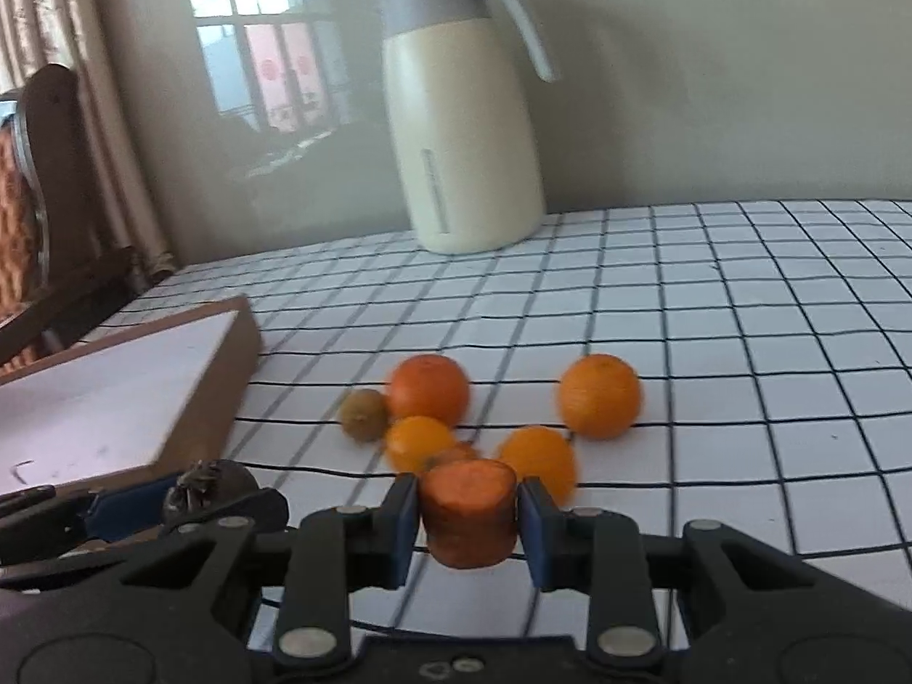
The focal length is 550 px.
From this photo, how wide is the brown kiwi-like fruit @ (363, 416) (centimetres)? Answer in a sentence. A gripper closing on the brown kiwi-like fruit @ (363, 416) needs an opening of about 2.6 cm.
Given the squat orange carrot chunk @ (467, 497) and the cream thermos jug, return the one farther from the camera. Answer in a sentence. Of the squat orange carrot chunk @ (467, 497) and the cream thermos jug, the more remote from the camera is the cream thermos jug.
